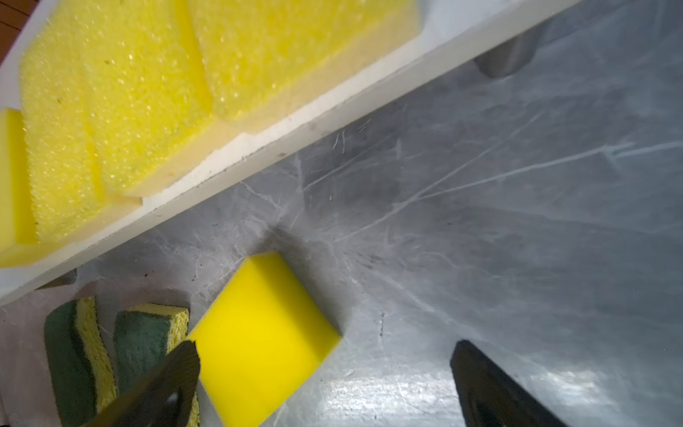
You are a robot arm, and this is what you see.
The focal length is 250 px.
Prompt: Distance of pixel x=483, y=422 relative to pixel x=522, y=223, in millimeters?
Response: Looks like 81 millimeters.

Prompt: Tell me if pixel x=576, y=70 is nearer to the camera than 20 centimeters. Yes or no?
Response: yes

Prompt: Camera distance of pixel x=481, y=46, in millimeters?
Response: Around 81 millimeters.

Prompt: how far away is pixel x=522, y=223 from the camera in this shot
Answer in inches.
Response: About 4.9 inches.

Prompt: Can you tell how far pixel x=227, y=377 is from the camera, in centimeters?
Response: 15.3 centimeters from the camera.

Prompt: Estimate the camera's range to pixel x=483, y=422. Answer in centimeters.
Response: That's 8.3 centimeters.

